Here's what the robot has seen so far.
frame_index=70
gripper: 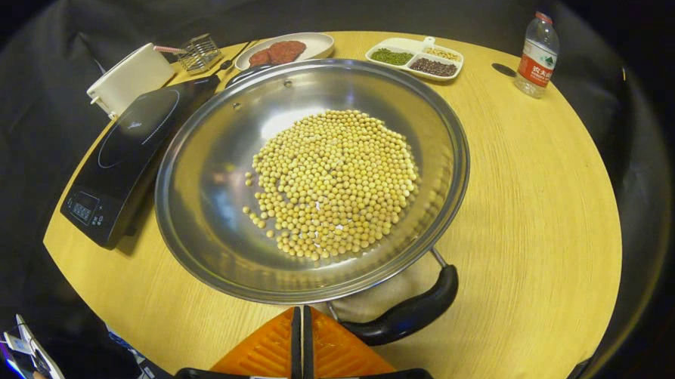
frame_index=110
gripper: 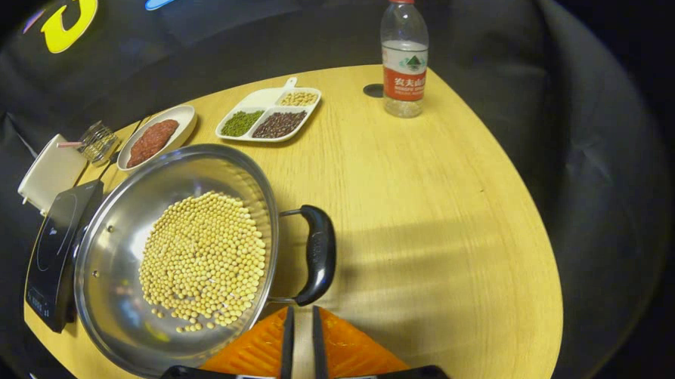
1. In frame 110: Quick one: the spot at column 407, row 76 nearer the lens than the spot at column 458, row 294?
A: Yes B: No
B
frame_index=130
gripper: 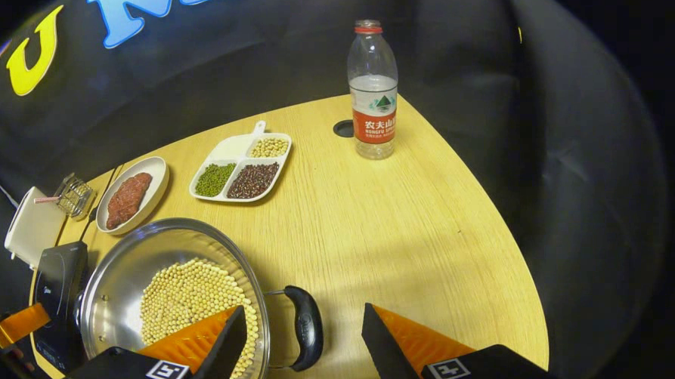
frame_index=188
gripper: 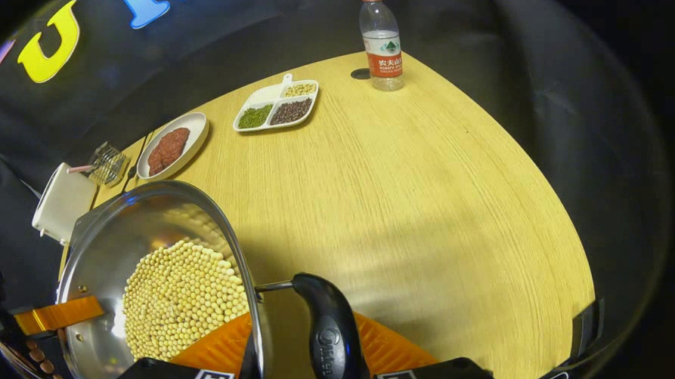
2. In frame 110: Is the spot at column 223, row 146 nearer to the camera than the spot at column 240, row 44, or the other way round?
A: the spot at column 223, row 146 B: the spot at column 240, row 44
A
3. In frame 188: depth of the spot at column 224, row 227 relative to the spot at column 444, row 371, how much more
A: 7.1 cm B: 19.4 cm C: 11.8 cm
A
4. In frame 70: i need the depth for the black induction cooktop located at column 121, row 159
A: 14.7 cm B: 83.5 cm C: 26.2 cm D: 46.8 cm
C
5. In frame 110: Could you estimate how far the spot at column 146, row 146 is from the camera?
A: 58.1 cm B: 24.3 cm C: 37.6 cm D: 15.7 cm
C
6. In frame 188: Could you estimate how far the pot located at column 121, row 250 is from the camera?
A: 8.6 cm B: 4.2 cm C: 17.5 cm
C
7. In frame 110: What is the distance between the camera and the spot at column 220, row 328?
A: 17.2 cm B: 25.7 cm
A
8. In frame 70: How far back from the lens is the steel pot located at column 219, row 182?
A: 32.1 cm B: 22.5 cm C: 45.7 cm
B
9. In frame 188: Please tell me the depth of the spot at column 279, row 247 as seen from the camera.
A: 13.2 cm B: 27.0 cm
B
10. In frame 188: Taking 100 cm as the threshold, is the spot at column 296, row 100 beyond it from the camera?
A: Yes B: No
B
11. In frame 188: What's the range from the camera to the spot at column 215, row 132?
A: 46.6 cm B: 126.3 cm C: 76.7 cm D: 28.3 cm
A
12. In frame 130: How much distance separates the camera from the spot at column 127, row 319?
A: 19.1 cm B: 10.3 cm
A
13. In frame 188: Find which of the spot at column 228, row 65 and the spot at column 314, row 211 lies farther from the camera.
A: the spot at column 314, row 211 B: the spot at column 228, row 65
B
